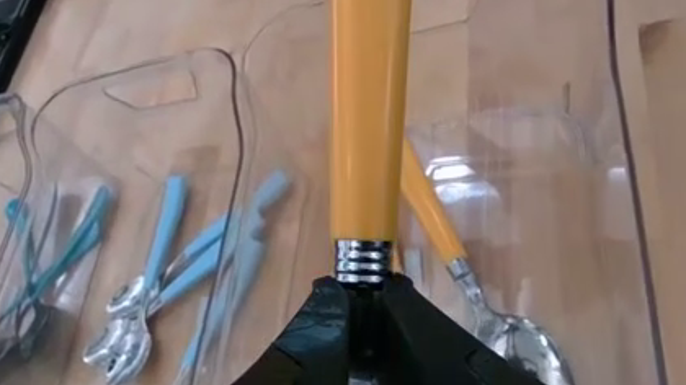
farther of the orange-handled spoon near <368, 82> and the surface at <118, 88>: the surface at <118, 88>
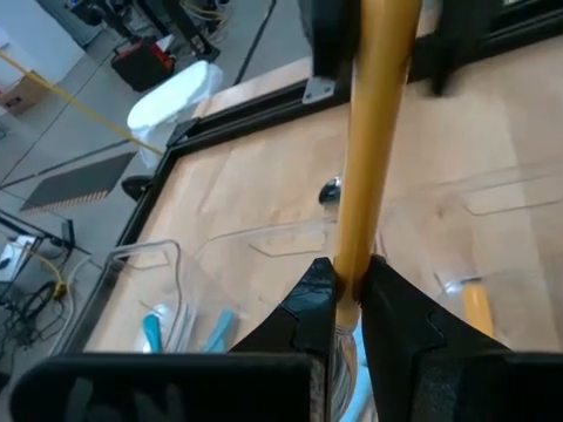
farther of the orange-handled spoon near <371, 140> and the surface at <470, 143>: the surface at <470, 143>
